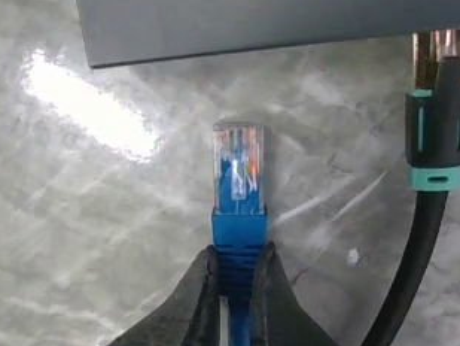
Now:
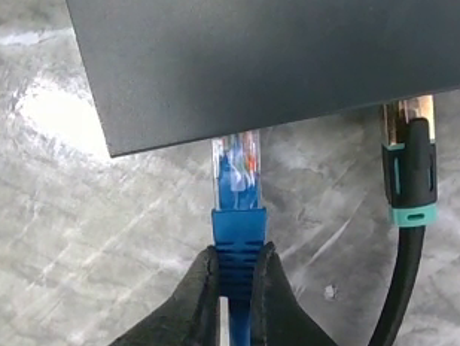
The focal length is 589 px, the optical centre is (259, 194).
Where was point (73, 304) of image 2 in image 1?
[62, 239]
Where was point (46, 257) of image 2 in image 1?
[37, 181]
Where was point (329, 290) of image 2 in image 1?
[353, 253]
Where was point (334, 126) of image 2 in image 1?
[379, 58]
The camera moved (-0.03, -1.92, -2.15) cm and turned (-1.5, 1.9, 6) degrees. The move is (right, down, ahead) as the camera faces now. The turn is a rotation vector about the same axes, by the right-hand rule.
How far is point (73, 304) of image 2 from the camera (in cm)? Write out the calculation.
Same point in image 1: (62, 239)
Lens distortion: small
With the camera's turn undone = (62, 239) rotated by (1.5, -1.9, -6) degrees = (46, 246)
Shift in y = 246 - 304 = -58 px
Pixels from centre = 246 - 194 = 52 px
Depth = (focal length * move down - pixels from centre * move ahead) / shift = (589 * (-1.92) - 52 * (-2.15)) / (-58) = (-1130.88 - (-111.8)) / (-58) = -1019.08 / (-58) = 17.6 cm
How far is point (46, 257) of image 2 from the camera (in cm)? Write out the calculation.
Same point in image 1: (37, 181)
Lens distortion: small
With the camera's turn undone = (37, 181) rotated by (1.5, -1.9, -6) degrees = (13, 190)
Shift in y = 190 - 257 = -67 px
Pixels from centre = 190 - 194 = -4 px
Depth = (focal length * move down - pixels from centre * move ahead) / shift = (589 * (-1.92) - (-4) * (-2.15)) / (-67) = (-1130.88 - 8.6) / (-67) = -1139.48 / (-67) = 17.0 cm
